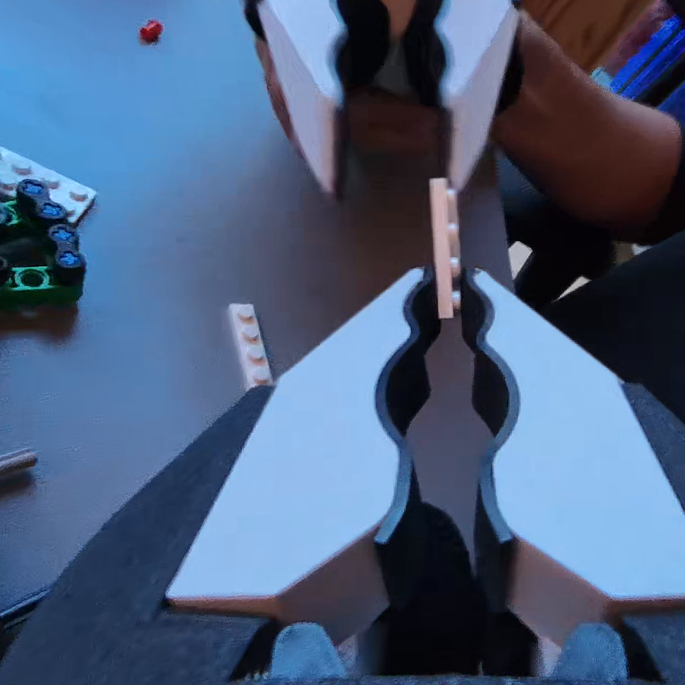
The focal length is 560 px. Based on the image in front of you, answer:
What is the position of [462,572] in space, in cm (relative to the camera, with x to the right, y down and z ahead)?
(4.3, 7.7, 18.4)

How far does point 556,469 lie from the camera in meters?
0.076

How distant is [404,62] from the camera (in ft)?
0.731

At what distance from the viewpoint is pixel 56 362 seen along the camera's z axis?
0.172 m

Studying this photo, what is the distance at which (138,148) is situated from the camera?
0.741 feet

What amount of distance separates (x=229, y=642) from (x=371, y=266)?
0.200 m

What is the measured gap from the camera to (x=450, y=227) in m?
0.126

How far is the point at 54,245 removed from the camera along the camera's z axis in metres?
0.168

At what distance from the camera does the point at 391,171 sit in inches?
11.61

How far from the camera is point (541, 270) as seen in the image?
1.550ft

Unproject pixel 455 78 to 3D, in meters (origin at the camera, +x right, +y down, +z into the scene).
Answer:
(0.033, -0.072, 0.147)

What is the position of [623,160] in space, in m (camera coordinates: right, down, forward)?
(0.205, -0.132, 0.366)

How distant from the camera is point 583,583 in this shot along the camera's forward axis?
0.061 metres
